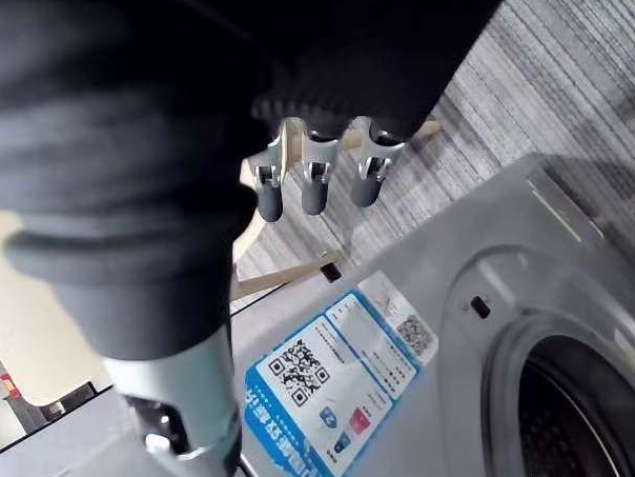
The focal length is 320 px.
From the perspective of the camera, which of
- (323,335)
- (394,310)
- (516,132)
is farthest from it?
(516,132)

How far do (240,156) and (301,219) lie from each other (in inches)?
35.68

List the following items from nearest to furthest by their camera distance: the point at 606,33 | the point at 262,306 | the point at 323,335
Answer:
the point at 323,335, the point at 606,33, the point at 262,306

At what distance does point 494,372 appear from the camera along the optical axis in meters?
0.24

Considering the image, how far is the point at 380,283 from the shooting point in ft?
0.76

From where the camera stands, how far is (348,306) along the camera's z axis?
0.21 meters

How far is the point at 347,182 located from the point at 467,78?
331 millimetres

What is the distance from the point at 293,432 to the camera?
0.15m

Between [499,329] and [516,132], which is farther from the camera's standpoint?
[516,132]

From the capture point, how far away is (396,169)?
703mm

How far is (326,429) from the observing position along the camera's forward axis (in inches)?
6.08

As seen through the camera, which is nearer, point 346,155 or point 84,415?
point 84,415

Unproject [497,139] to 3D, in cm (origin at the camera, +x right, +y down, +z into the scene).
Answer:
(31.0, -16.9, 56.0)

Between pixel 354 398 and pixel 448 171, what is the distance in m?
0.56

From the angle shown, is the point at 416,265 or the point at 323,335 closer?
the point at 323,335

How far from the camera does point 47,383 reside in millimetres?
458

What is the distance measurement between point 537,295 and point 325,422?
0.27 metres

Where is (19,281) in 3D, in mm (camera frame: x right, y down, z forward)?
(-494, 71, 507)

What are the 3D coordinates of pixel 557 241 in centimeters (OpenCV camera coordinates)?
(30.1, 0.5, 40.3)

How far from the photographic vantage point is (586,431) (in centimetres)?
32.2

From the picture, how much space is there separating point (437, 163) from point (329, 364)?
562 millimetres

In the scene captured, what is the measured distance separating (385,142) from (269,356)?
0.13 m

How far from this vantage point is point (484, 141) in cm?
57.5
